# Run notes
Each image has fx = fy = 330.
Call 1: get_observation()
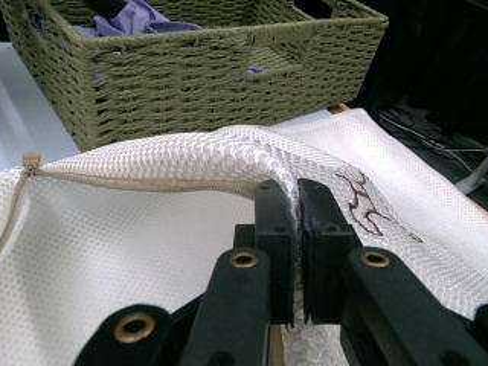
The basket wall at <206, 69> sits 28.4 centimetres from the camera.
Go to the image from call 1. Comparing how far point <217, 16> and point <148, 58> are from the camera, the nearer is point <148, 58>.
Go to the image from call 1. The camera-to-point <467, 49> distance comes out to 161.7 centimetres.
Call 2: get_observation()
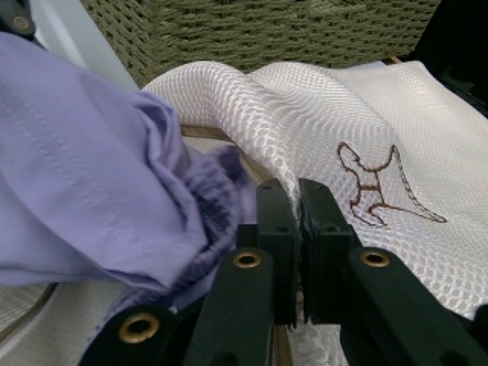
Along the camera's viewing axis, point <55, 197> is 9.8 centimetres out.
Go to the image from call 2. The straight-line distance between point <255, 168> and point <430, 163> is 24.6 centimetres.
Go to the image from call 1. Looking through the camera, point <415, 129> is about 185.6 centimetres away.
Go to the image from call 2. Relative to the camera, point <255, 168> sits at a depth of 12.9 centimetres.
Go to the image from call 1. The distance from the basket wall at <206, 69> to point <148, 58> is 5.5 centimetres.
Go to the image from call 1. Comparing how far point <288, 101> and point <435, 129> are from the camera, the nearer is point <288, 101>.
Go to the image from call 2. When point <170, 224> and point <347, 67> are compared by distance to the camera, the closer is point <170, 224>.
